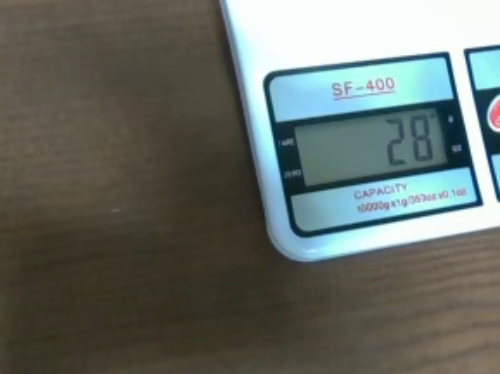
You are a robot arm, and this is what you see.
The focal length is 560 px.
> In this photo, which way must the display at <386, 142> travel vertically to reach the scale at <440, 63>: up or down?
up
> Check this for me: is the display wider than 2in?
no
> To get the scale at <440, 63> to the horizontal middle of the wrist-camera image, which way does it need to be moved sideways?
left
